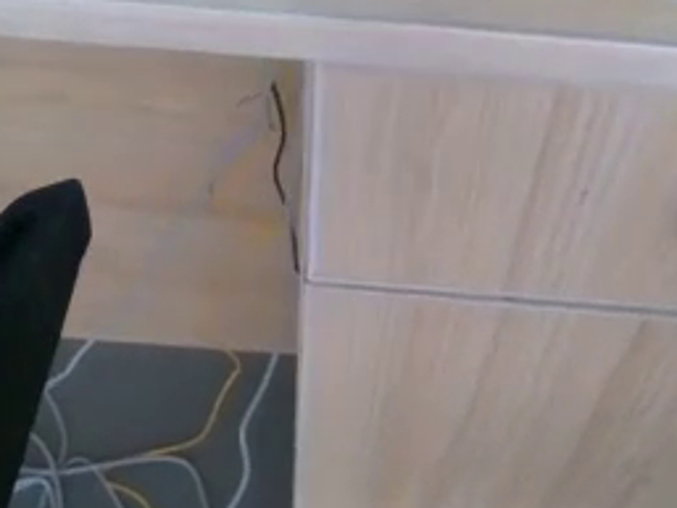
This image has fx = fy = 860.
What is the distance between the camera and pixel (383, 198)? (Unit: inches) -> about 13.6 inches
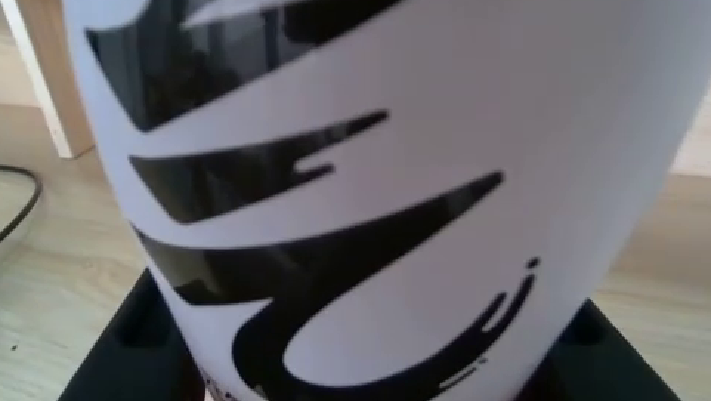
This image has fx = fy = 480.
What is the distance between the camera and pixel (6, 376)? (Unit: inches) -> about 10.5 inches
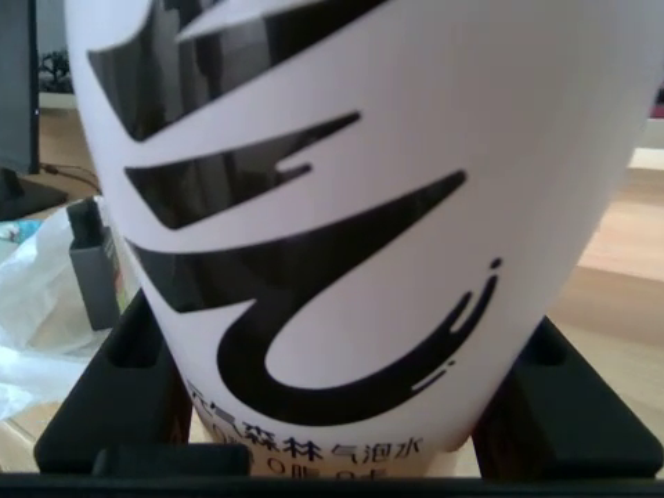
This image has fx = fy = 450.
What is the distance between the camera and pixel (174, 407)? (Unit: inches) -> about 3.0 inches
